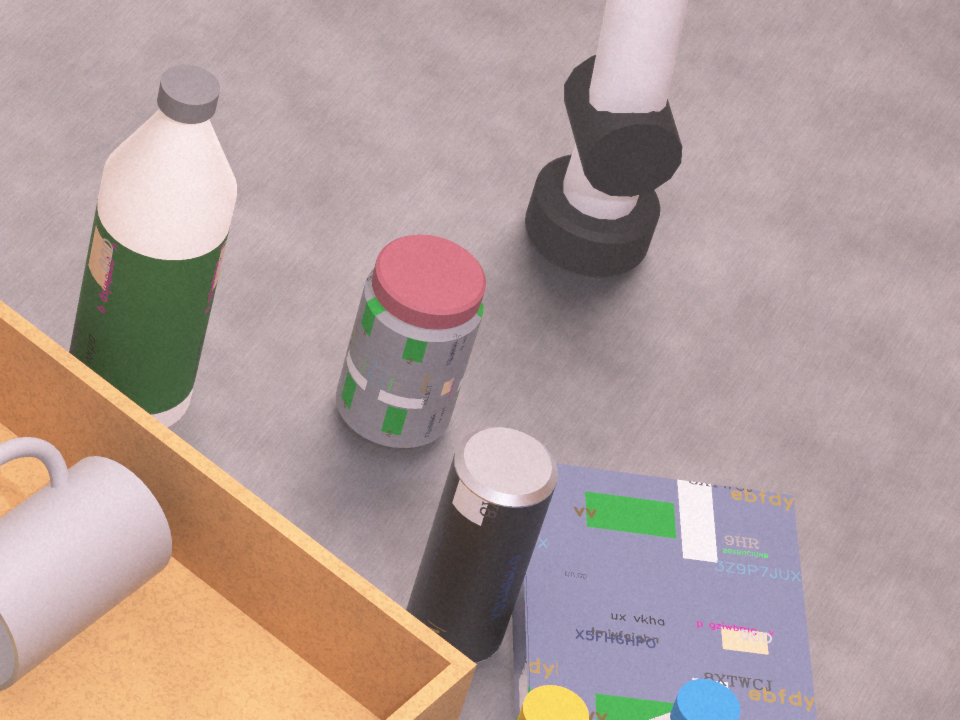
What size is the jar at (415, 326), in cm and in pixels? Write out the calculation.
Real span ≈ 11.9 cm
Endpoints: (380, 443), (442, 238)
Apparent span = sqrt((442 - 380)^2 + (443 - 238)^2) = 214 px
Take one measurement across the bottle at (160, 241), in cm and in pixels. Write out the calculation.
Real span ≈ 6.8 cm
Endpoints: (93, 226), (222, 255)
Apparent span = sqrt((222 - 93)^2 + (255 - 226)^2) = 132 px
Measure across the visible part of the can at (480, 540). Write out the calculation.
Real span ≈ 5.3 cm
Endpoints: (432, 524), (530, 558)
Apparent span = sqrt((530 - 432)^2 + (558 - 524)^2) = 104 px
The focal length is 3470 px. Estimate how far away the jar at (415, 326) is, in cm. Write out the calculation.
Distance = focal length * real span / apparent span = 3470 * 11.9 / 214 = 193.0 cm
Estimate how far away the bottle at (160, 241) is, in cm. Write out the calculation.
Distance = focal length * real span / apparent span = 3470 * 6.8 / 132 = 178.8 cm
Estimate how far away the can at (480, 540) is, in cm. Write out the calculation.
Distance = focal length * real span / apparent span = 3470 * 5.3 / 104 = 176.8 cm
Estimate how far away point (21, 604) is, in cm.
168.7
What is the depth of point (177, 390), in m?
1.86
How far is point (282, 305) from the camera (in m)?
1.96
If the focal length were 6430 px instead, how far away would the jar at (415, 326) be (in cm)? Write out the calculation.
Distance = focal length * real span / apparent span = 6430 * 11.9 / 214 = 357.6 cm
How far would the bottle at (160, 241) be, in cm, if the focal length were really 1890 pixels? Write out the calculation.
Distance = focal length * real span / apparent span = 1890 * 6.8 / 132 = 97.4 cm
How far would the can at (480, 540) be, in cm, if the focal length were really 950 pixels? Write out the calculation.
Distance = focal length * real span / apparent span = 950 * 5.3 / 104 = 48.4 cm
